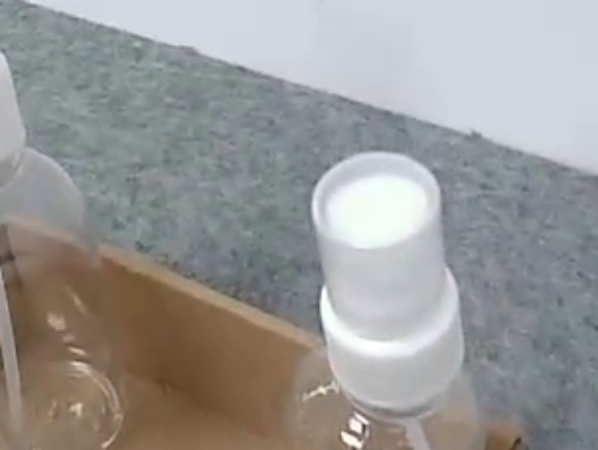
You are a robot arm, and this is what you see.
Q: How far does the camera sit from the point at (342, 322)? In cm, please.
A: 14.7 centimetres
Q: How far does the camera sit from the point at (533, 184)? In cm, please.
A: 36.0 centimetres
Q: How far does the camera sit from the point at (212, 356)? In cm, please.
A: 25.1 centimetres
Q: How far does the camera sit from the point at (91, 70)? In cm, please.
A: 38.8 centimetres
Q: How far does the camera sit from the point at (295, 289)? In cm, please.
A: 31.2 centimetres
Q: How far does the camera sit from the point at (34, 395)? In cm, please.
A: 26.7 centimetres
